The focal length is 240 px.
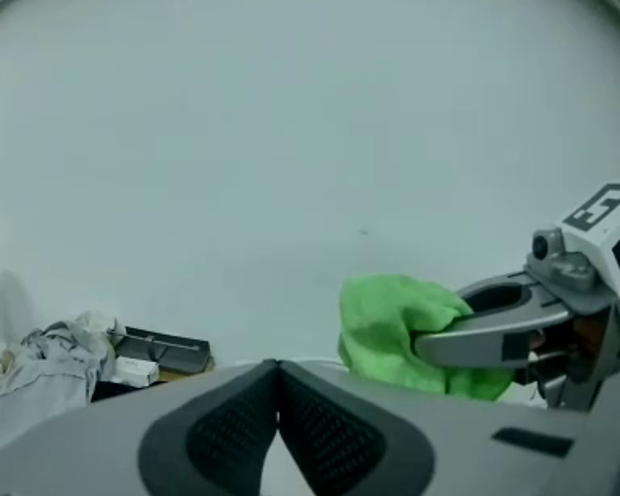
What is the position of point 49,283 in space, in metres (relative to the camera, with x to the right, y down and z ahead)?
(-0.954, 0.145, 0.596)

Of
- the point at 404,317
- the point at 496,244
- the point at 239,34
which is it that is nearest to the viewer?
the point at 404,317

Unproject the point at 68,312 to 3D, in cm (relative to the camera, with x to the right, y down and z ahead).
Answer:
(-85.6, 24.8, 61.1)

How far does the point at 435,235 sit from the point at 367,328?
567 mm

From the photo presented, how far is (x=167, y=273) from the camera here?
0.609m

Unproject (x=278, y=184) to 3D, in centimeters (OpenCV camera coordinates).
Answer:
(-7.8, -16.0, 59.8)

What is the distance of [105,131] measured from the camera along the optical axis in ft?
1.805

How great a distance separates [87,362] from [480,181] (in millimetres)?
1091

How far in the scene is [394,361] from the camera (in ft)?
0.531

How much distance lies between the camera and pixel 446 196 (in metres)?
0.626

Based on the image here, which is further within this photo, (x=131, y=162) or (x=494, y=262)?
(x=494, y=262)

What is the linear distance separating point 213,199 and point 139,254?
284 mm

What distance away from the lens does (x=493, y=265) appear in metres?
0.657

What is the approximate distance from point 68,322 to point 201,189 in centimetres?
54.8

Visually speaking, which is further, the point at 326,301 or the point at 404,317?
the point at 326,301

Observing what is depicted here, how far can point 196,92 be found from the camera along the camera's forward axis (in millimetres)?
556

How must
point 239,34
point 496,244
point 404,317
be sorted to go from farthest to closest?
point 496,244
point 239,34
point 404,317

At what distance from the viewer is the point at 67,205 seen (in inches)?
22.51

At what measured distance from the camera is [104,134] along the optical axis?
55.1cm

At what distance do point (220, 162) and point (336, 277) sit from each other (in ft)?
1.402

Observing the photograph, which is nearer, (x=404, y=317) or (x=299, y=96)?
(x=404, y=317)

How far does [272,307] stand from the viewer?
0.631 m

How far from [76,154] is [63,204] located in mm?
181
